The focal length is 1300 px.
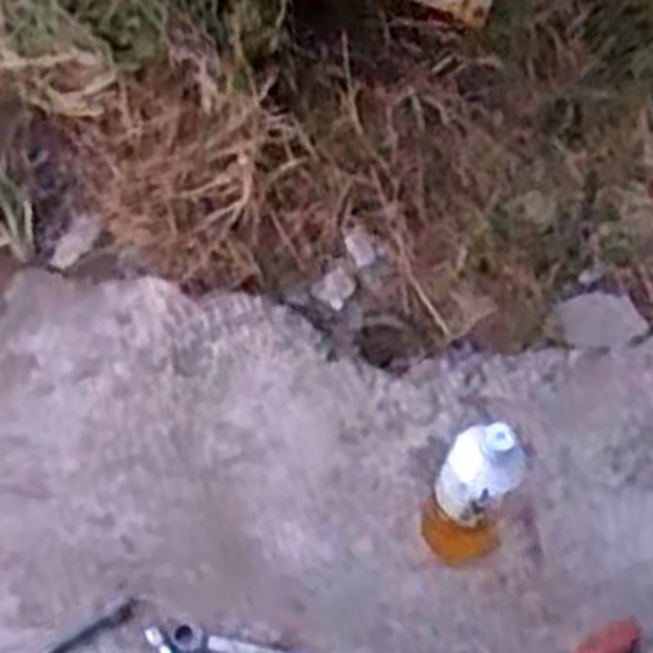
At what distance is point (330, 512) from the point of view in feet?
4.78

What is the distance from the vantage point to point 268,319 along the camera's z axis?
5.071 ft

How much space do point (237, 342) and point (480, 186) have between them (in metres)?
0.38

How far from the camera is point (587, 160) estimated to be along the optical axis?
5.494ft

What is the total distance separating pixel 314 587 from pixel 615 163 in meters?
0.68

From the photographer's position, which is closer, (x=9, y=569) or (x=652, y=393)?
(x=9, y=569)

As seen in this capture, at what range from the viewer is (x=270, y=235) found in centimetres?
160.4

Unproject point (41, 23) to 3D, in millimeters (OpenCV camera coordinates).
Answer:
(-403, -427, 1801)

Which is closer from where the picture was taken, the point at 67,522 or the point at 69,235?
the point at 67,522

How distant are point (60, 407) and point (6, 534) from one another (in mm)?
152

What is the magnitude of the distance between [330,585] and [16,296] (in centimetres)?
49.7

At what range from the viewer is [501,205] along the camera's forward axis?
163.3cm

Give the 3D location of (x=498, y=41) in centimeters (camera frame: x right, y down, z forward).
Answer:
(22.5, -37.2, 167.6)

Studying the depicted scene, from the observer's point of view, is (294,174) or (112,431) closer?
(112,431)

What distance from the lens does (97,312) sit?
5.038 feet

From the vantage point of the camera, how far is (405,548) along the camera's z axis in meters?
1.45

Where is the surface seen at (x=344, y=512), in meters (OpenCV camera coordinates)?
(0.019, 0.204, 1.459)

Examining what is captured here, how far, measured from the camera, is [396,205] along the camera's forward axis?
1.63m

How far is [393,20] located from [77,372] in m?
0.59

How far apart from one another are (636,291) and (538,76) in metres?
0.32

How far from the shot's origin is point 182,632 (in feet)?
4.41
